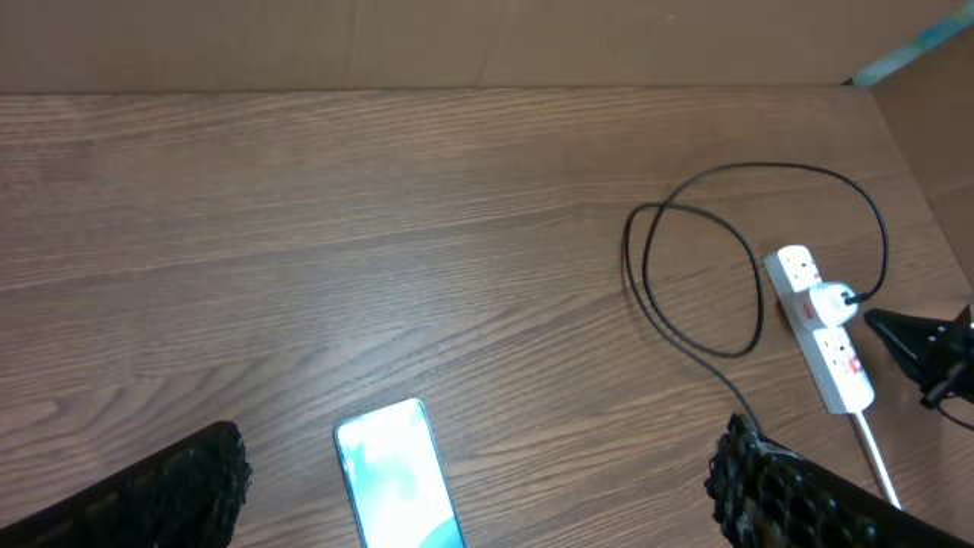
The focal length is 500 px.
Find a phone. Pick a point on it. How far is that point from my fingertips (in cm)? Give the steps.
Where the fingertips would meet: at (483, 450), depth ~ 9.5 cm
Phone: at (384, 440), depth ~ 40.9 cm
Forward = object depth - fingertip depth = 40.9 - 9.5 = 31.4 cm
Right of the fingertips ~ -8.5 cm
Down from the fingertips ~ 10.3 cm
Straight-line distance = sqrt(forward**2 + right**2 + down**2) = sqrt(31.4**2 + (-8.5)**2 + 10.3**2) = 34.1 cm
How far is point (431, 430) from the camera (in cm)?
43.0
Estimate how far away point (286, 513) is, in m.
0.38
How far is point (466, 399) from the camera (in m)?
0.45
